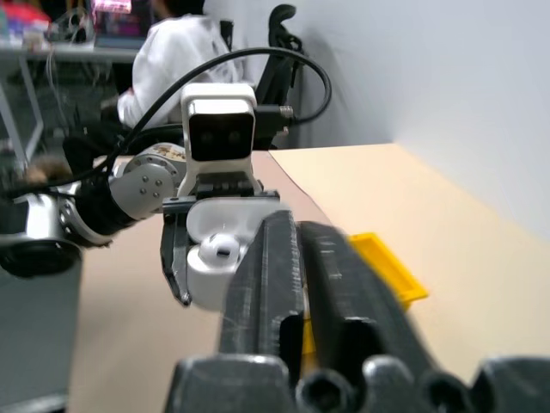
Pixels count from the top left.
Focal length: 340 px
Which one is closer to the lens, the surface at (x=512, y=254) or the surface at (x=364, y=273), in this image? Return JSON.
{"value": "surface at (x=364, y=273)"}
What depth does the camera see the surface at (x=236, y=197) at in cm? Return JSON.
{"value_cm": 21.1}
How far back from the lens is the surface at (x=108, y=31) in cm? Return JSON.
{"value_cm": 157.5}
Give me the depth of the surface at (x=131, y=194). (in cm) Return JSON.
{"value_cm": 30.3}
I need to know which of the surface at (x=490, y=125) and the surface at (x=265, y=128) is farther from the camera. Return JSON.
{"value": "surface at (x=490, y=125)"}
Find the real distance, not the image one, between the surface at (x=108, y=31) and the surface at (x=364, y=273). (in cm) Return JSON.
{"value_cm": 188.9}
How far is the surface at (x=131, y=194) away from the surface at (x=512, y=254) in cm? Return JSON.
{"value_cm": 64.9}
